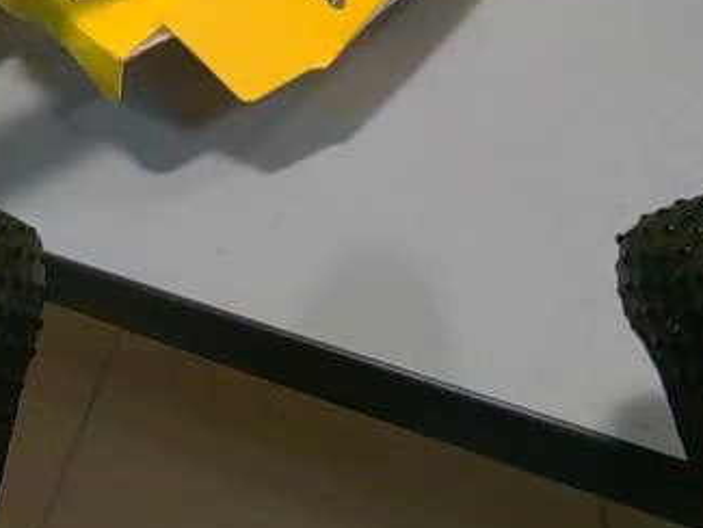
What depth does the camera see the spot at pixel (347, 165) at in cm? 18.2
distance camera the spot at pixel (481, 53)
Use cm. 20.7
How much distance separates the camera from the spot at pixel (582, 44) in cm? 20.8
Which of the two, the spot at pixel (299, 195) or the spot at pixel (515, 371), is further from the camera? spot at pixel (299, 195)
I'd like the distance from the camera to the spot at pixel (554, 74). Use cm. 20.0
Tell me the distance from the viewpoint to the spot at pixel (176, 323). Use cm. 16.5
